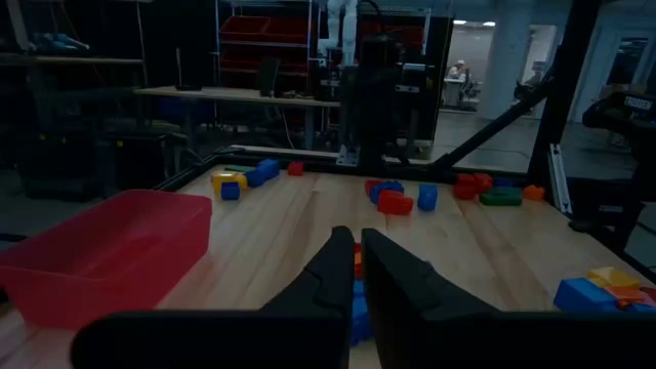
Would the hand remain short of the yellow block at <607, 277> following a 10cm forward move along its axis? Yes
If the hand keeps moving straight where it points, how far until the fingertips are level with the blue block at <581, 297>? 18.5cm
What two moves in the plane perpendicular to the gripper's axis would put the TCP in line with the yellow block at <607, 277>? Right 30.6cm and down 16.9cm
In this camera frame, is the blue block at <581, 297> above or below where the gripper is pointing, i.e. should it move up or down? Down
side-to-side offset of the blue block at <581, 297> from fingertips Right 24.9cm
